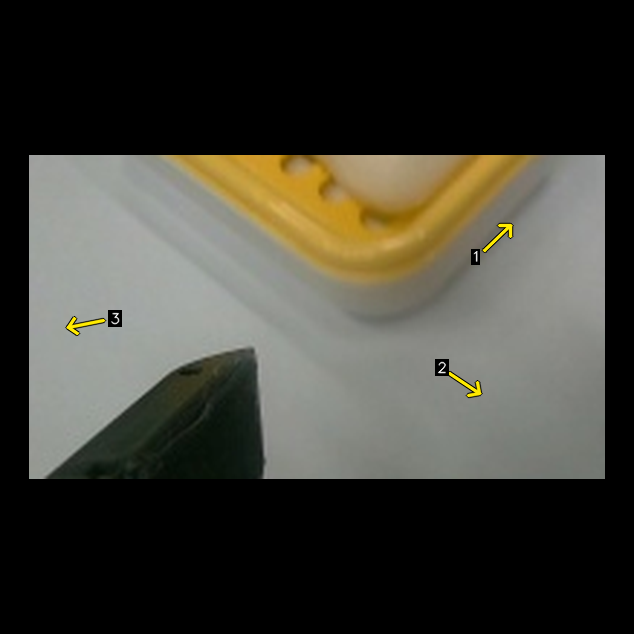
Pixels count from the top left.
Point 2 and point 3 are twelve centimetres apart.
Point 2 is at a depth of seventeen centimetres.
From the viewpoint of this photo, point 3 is twenty-one centimetres away.
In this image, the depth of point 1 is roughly nineteen centimetres.
